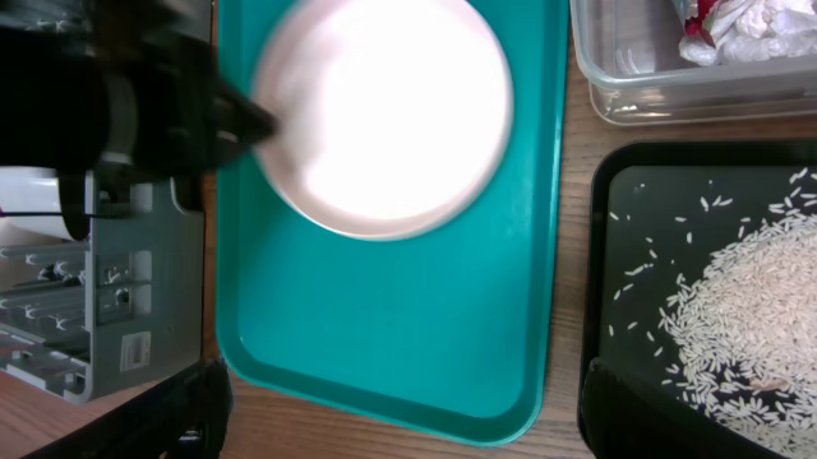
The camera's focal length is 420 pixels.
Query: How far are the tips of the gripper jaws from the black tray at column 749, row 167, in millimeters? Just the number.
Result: 251
